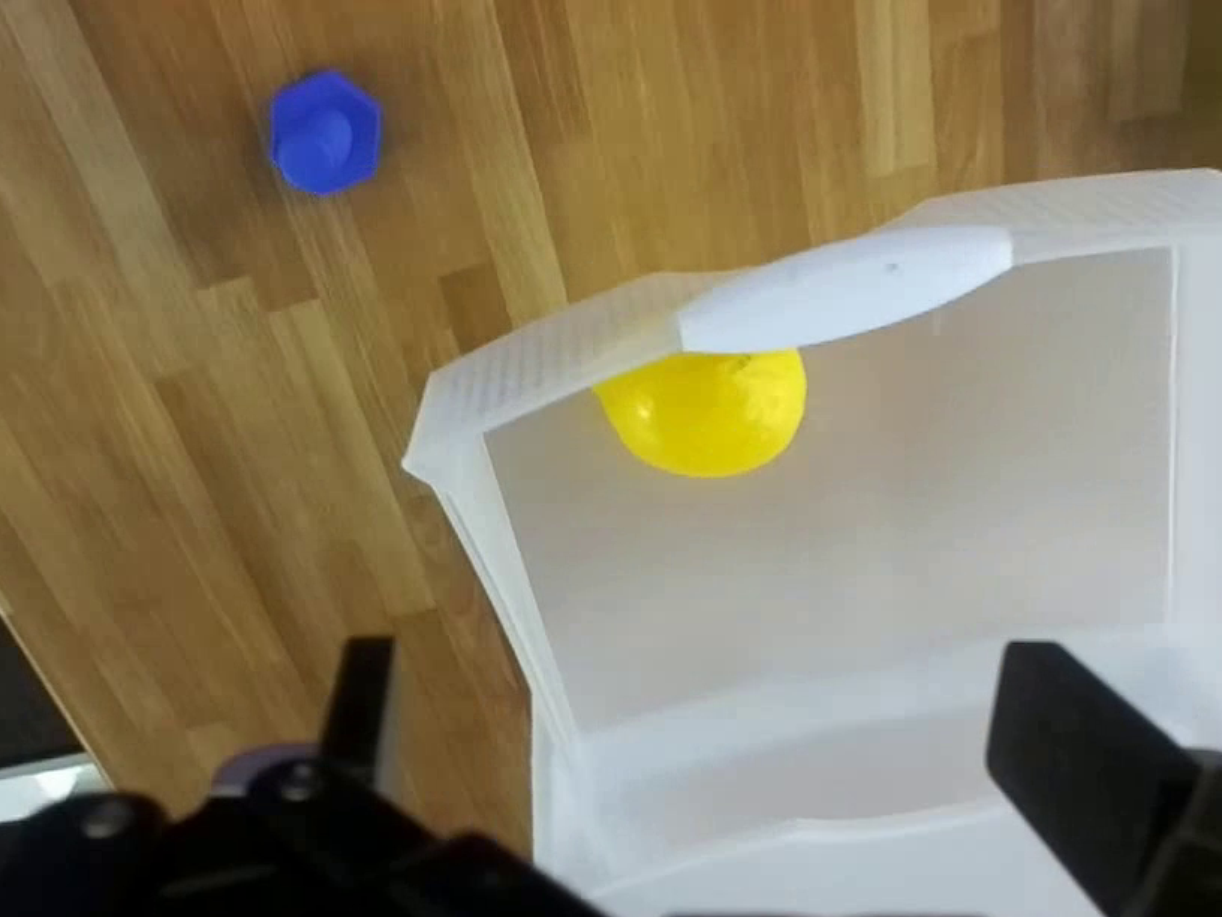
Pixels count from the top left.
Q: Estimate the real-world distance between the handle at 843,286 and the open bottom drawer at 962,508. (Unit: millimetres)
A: I get 146 mm.
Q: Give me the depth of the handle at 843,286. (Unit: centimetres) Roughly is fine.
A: It's about 29 cm away.
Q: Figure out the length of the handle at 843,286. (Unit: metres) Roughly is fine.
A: close to 0.09 m
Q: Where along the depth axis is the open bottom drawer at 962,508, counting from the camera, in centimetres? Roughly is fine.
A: I'd say 40 cm.
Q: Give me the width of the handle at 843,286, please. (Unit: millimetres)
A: Something like 24 mm.
